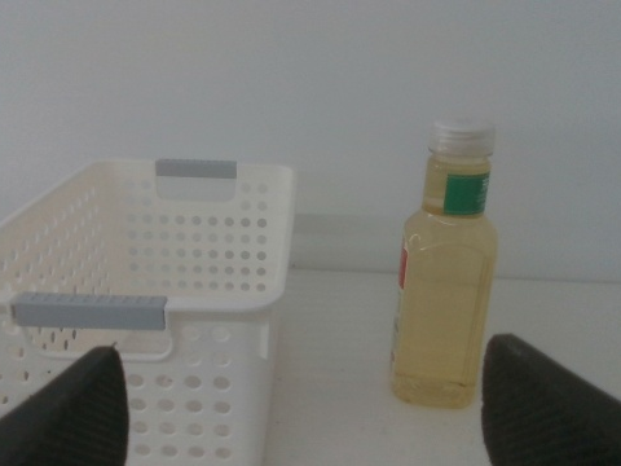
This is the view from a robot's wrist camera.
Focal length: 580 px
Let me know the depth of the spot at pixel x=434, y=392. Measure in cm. about 43.1 centimetres
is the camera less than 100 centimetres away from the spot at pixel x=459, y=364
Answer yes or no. yes
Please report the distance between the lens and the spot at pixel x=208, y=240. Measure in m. about 0.535 metres
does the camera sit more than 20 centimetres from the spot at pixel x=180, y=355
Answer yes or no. yes
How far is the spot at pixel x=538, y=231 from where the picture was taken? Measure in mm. about 632 millimetres
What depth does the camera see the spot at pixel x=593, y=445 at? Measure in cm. about 8.1 centimetres
